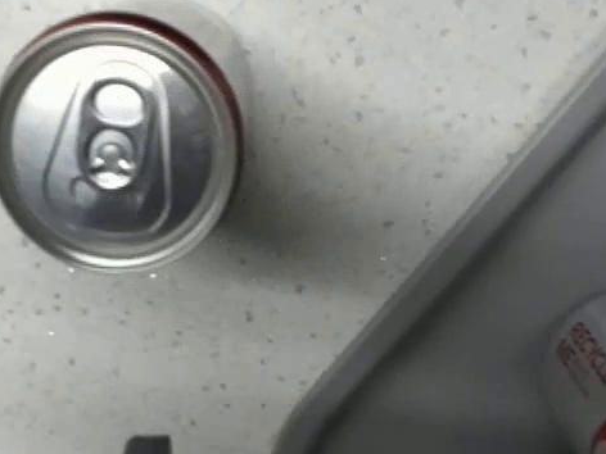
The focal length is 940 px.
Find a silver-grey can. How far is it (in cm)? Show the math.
Pixel: (117, 118)
Edge pixels: (103, 269), (130, 1)
Size in pixels = sqrt((130 - 103)**2 + (269 - 1)**2) = 269 px
Real size ~ 5.7 cm
Distance from the camera = focal length * real size / size in pixels = 940 * 5.7 / 269 = 19.9 cm
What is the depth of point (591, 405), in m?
0.28
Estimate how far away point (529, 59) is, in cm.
29.2
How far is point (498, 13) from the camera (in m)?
0.29
